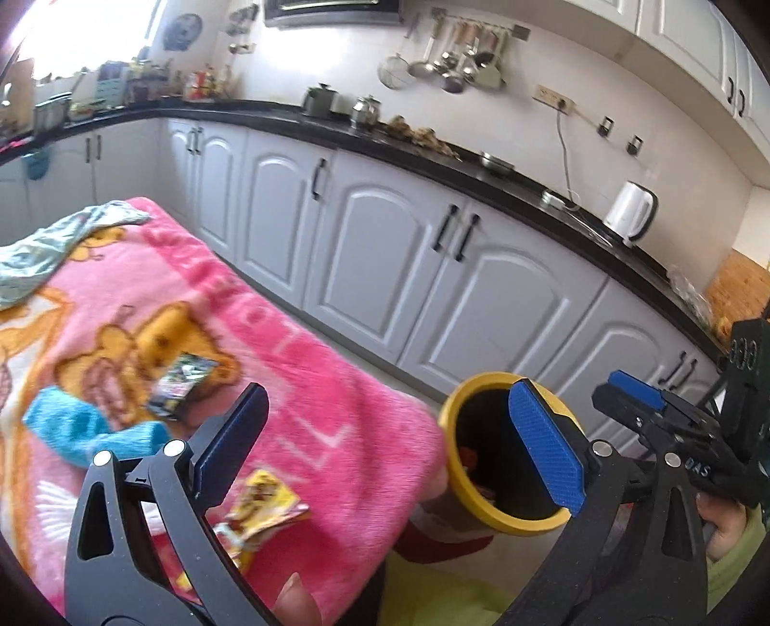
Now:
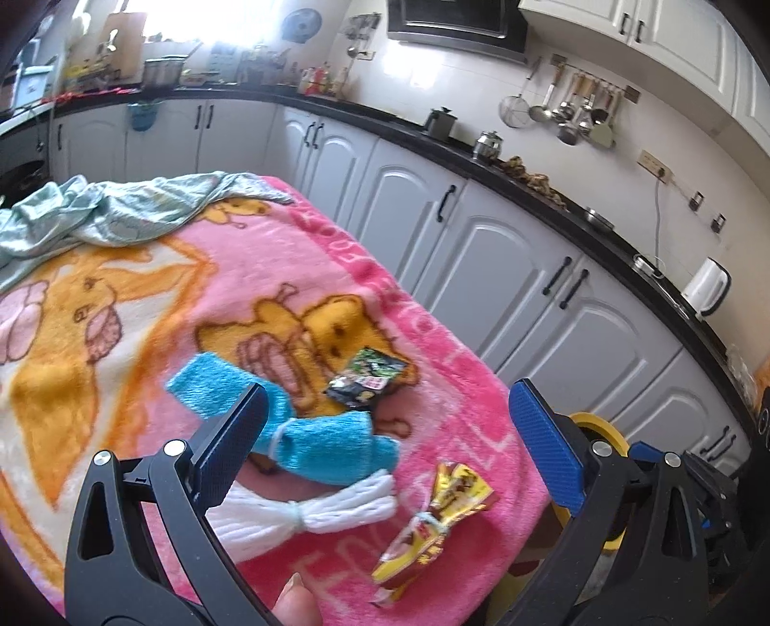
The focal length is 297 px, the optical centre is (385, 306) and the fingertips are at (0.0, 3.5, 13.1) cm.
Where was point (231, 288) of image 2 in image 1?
[82, 322]
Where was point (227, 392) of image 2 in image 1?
[58, 418]
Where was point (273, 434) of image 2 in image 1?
[86, 449]
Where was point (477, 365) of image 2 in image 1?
[315, 348]
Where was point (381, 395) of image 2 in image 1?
[189, 401]
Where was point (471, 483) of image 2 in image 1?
[271, 490]
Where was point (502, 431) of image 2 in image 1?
[338, 423]
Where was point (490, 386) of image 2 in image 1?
[326, 371]
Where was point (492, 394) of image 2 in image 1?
[327, 380]
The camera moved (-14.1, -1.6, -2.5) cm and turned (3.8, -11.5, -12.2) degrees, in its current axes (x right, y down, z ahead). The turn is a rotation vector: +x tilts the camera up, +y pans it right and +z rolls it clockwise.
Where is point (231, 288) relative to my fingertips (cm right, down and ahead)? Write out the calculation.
In image 1: (82, 322)
Lens distortion: too large to triangulate
Depth by eye ≈ 31.2 cm
Right of the camera ≈ -17.8 cm
Down from the camera ≈ -2.1 cm
Offset = (right, down, depth) − fingertips = (-17.8, -2.1, 31.2) − (0.0, 3.5, 13.1) = (-17.8, -5.6, 18.1) cm
Between the fingers? no
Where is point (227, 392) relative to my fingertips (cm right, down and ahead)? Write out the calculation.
In image 1: (58, 418)
Lens distortion: too large to triangulate
Depth by eye ≈ 18.1 cm
Right of the camera ≈ -11.0 cm
Down from the camera ≈ 6.1 cm
Offset = (right, down, depth) − fingertips = (-11.0, 6.1, 18.1) − (0.0, 3.5, 13.1) = (-11.0, 2.6, 5.0) cm
Between the fingers? no
